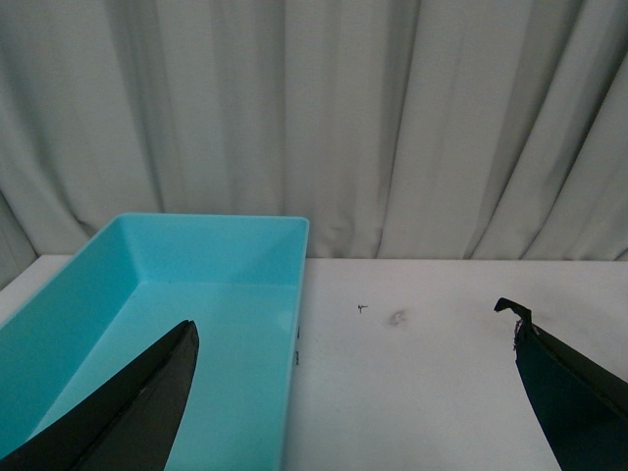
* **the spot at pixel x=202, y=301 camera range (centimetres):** 50
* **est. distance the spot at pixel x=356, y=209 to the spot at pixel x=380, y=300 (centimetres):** 13
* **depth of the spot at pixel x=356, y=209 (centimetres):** 53
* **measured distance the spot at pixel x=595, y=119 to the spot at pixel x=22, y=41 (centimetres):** 65
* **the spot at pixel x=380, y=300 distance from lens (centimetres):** 51
